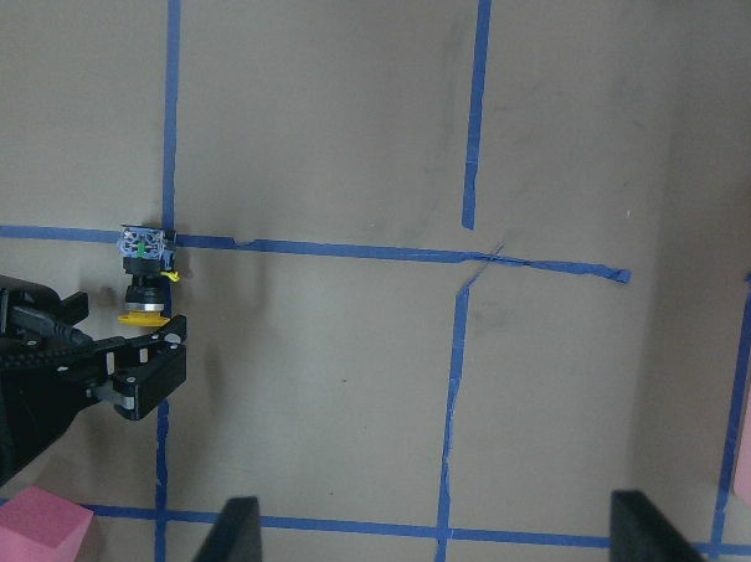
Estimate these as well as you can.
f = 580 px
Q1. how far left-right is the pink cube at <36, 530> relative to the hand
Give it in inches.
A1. Left by 11.4in

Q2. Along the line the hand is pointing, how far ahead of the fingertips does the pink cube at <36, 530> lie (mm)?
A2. 271mm

